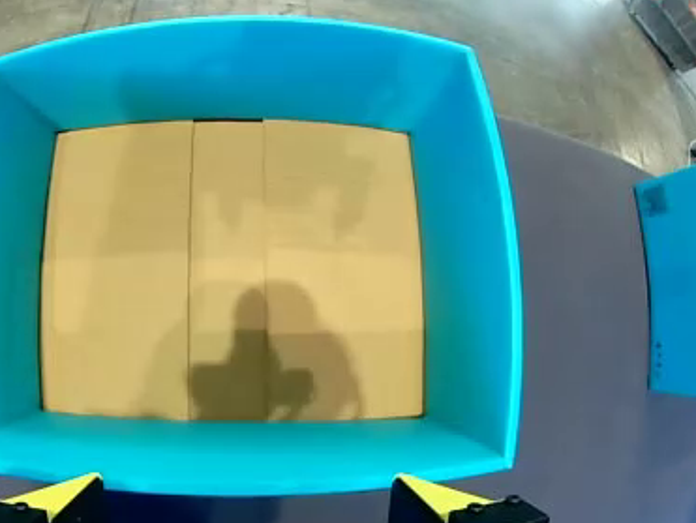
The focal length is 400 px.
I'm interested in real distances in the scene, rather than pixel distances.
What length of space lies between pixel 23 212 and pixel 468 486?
1.650 feet

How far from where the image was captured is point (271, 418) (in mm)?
314

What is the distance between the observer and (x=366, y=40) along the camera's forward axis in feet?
0.845

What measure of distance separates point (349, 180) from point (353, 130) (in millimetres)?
56

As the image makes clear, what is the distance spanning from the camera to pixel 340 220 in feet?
1.182

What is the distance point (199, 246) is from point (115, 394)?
0.496ft

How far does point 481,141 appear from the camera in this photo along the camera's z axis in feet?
0.877

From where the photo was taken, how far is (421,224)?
0.377 metres

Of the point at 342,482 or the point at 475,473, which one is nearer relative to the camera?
the point at 342,482

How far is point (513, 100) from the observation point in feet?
4.920

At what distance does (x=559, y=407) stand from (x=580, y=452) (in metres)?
0.083

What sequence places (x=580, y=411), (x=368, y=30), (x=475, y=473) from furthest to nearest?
(x=580, y=411)
(x=368, y=30)
(x=475, y=473)

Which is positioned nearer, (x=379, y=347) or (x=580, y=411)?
(x=379, y=347)

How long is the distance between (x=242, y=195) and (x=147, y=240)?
0.307ft

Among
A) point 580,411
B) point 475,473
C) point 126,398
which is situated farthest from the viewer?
point 580,411

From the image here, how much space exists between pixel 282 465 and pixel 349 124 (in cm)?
31.0

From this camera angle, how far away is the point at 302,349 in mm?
332

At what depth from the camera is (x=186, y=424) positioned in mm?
283

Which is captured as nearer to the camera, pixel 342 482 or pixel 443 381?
pixel 342 482

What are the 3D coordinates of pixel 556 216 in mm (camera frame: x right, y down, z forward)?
(258, -64, 440)

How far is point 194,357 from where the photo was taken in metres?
0.307

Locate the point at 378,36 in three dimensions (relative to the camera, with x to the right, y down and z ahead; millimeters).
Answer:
(31, -162, 254)

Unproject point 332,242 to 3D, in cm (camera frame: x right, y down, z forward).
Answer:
(-1.3, -1.7, 35.5)
